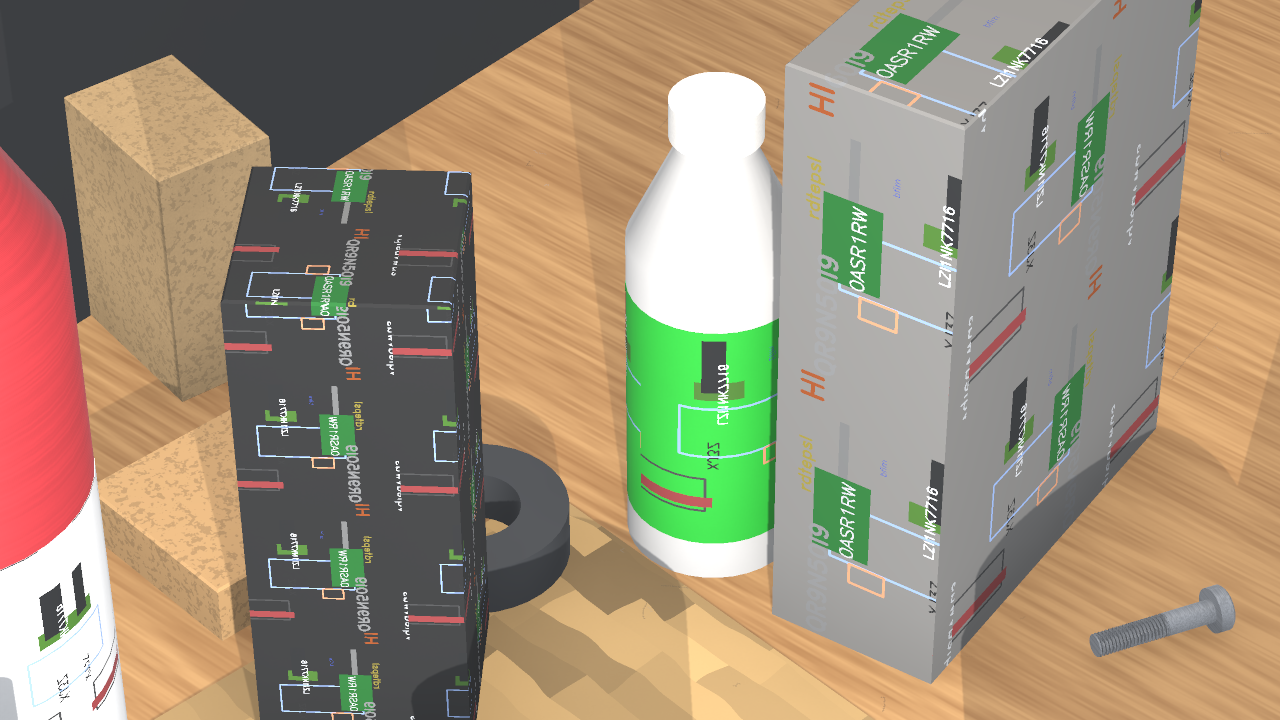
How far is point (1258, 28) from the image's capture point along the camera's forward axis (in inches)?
57.76

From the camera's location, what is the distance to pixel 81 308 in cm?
170.9

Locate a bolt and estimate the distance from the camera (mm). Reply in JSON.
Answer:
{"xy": [1170, 623], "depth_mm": 1179}

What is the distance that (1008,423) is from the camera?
1148 millimetres

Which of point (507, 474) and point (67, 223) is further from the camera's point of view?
point (67, 223)

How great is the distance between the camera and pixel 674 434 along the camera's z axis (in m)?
1.178

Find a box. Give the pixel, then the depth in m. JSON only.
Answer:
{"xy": [359, 442], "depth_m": 1.066}

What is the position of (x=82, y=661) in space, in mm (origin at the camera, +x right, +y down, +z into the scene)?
(-155, 84, 1026)

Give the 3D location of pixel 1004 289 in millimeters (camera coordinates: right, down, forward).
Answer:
(109, -21, 1105)

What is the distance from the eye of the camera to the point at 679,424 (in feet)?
3.854

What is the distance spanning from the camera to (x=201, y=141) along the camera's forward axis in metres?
1.242

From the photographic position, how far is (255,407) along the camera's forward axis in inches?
41.73

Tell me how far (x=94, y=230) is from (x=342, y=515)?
0.247m

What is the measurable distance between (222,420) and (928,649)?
25.5cm

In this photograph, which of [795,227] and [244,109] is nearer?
[795,227]

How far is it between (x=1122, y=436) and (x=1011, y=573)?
2.98 inches

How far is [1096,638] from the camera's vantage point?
3.846 feet

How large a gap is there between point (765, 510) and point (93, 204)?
0.265m

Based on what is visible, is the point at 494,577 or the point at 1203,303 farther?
the point at 1203,303
